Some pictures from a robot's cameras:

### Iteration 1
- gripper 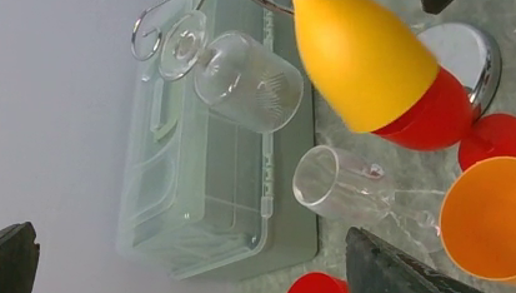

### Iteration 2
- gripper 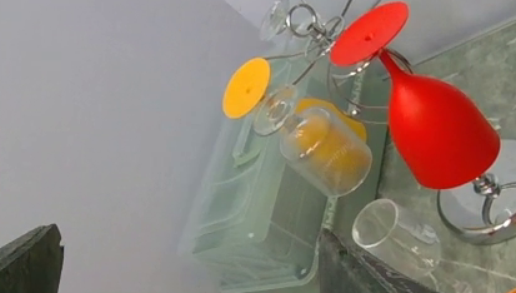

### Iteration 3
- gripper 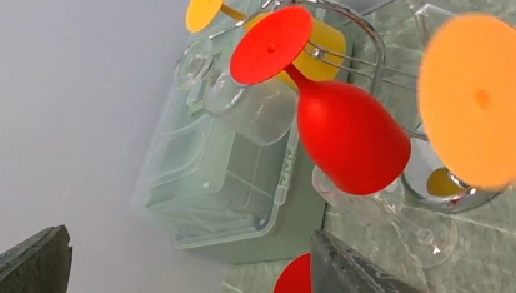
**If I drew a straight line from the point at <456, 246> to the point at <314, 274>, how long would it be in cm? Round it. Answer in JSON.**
{"answer_cm": 52}

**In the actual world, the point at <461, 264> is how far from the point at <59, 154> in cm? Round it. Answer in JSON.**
{"answer_cm": 53}

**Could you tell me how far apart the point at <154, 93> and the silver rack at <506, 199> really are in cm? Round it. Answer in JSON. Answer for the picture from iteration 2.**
{"answer_cm": 54}

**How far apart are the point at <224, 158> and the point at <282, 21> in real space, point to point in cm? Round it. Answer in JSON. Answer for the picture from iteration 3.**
{"answer_cm": 28}

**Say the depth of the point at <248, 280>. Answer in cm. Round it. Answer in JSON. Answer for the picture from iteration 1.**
{"answer_cm": 82}

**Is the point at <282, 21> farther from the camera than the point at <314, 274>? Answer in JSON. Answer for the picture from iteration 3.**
{"answer": true}

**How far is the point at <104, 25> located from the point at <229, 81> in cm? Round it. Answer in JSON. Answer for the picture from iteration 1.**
{"answer_cm": 50}

